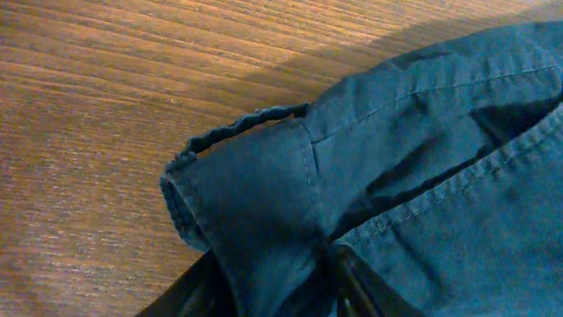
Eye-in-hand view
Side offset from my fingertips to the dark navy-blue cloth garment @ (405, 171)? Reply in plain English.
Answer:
For the fingers to line up with the dark navy-blue cloth garment, the hand should shift 4.7 cm right.
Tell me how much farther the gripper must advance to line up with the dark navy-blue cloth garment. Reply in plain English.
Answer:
Looking down the gripper's axis, the fingertips are behind the dark navy-blue cloth garment by 2.3 cm.
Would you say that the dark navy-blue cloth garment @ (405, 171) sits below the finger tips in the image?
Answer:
No.
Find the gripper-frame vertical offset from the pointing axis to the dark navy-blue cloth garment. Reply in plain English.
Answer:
Aligning the fingers with the dark navy-blue cloth garment, as seen in the wrist camera, takes a vertical move of 2.1 cm up.
